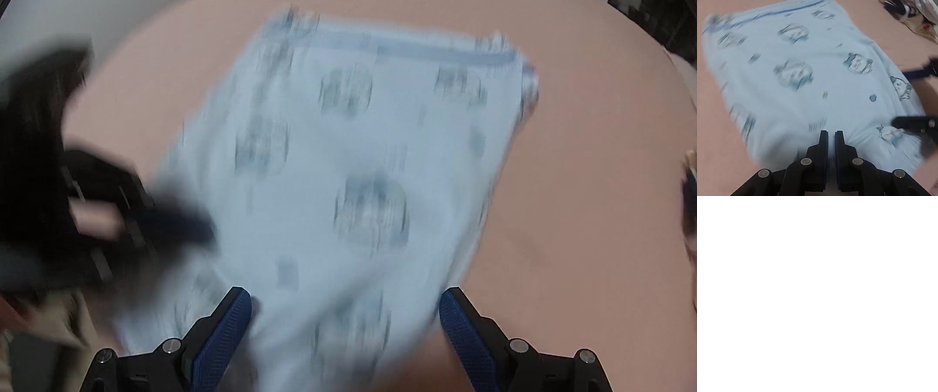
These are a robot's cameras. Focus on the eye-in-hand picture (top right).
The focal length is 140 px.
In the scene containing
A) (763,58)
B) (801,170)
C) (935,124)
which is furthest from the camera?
(763,58)

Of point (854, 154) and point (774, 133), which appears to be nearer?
point (854, 154)

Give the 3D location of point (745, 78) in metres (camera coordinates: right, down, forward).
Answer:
(-0.082, -0.022, 0.139)

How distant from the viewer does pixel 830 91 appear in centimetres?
14.8

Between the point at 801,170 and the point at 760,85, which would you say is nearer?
the point at 801,170

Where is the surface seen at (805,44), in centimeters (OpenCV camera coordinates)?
(-1.8, -7.1, 17.4)

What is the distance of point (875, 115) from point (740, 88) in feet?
0.493

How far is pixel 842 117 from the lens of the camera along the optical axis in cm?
13.6

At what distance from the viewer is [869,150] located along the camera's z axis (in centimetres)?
12.2

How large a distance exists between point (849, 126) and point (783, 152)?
0.069 meters

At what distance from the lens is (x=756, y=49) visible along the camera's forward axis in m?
0.159

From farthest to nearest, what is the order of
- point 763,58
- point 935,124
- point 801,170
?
point 763,58, point 935,124, point 801,170

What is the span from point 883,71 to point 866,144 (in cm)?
9.8

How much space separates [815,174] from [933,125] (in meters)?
0.139

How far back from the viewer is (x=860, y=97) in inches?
5.79

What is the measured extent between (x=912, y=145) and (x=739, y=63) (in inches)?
9.14

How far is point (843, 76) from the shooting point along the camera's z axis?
16.0 cm

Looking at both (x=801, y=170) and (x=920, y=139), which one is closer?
(x=801, y=170)

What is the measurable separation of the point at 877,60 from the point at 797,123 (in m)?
0.135

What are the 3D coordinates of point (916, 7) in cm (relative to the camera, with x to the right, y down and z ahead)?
(30.2, -28.9, 27.3)

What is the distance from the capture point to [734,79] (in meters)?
0.137

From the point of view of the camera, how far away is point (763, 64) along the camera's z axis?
0.151 m

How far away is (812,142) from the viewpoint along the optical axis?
123 mm
